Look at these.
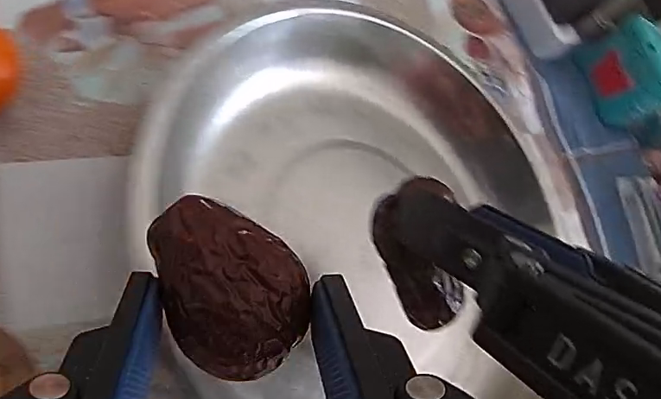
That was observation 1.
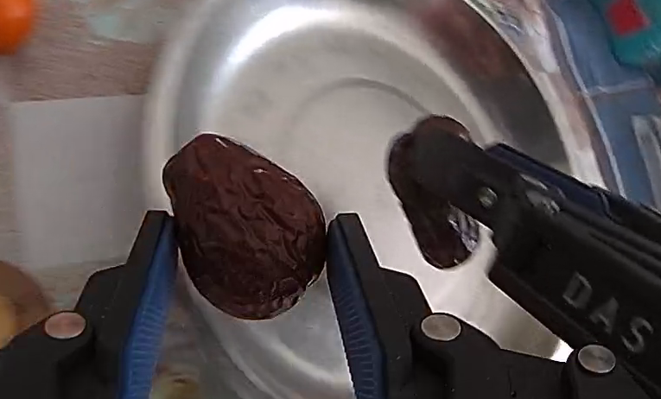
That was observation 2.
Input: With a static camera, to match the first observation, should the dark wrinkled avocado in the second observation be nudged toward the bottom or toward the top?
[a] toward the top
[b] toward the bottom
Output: b
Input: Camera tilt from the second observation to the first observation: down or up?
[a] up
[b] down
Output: a
